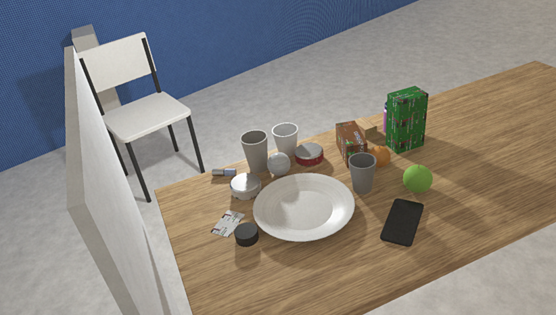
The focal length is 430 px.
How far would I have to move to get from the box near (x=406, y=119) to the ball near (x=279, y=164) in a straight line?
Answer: 0.374 m
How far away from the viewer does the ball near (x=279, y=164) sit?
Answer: 1.177 m
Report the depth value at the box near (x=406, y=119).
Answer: 1.182 m
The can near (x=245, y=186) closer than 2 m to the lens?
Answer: yes
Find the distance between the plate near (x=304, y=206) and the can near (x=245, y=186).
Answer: 0.167 m
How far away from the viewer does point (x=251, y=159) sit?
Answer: 1.208 m
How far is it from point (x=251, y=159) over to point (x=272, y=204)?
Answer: 0.163 m
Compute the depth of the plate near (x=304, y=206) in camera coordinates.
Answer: 1.093 m
